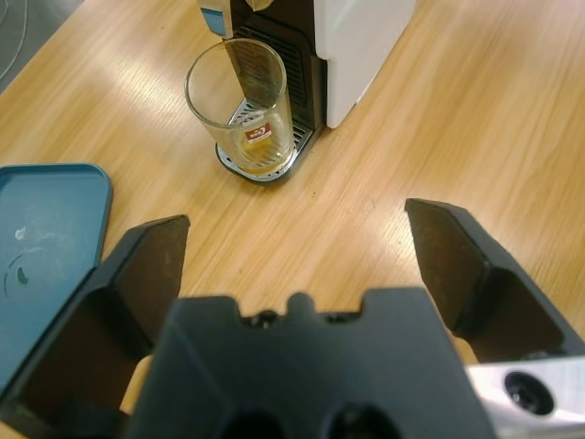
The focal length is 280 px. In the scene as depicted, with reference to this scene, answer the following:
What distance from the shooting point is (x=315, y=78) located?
0.720 feet

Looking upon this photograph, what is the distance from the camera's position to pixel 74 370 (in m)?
0.06

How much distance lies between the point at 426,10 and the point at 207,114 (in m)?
0.30

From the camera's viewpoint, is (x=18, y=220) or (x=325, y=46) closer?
(x=325, y=46)

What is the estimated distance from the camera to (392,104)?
30.6 centimetres

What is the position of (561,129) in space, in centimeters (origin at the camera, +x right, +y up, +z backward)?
(27.3, 9.1, -27.7)

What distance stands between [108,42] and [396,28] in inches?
14.06

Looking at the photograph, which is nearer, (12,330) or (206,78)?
(206,78)

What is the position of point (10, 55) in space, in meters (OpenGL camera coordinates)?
(-1.505, 0.879, -1.496)

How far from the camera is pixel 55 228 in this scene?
30.4cm

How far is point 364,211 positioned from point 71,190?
319 mm

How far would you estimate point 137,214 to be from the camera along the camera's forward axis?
30.2 centimetres

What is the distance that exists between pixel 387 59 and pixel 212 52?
0.687 feet

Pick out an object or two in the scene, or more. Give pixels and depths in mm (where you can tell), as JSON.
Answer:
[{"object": "blue tray", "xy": [38, 236], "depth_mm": 304}, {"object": "clear glass tumbler", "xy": [243, 104]}, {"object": "white coffee machine", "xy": [359, 29], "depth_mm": 212}]

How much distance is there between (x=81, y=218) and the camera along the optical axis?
0.30 meters

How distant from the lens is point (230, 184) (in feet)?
0.98

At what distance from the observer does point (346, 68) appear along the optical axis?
0.765 feet
